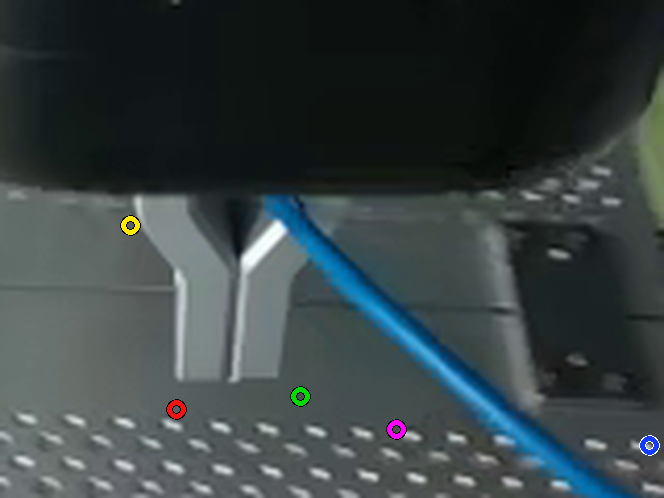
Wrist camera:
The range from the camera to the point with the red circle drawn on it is 20.3 inches.
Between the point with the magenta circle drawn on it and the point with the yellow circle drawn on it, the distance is 6.0 inches.
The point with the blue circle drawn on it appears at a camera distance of 22.0 inches.
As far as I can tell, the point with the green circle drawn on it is 21.0 inches from the camera.
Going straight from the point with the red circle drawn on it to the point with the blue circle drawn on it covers 7.9 inches.
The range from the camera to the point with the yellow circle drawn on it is 22.6 inches.
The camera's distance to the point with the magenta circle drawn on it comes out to 21.0 inches.
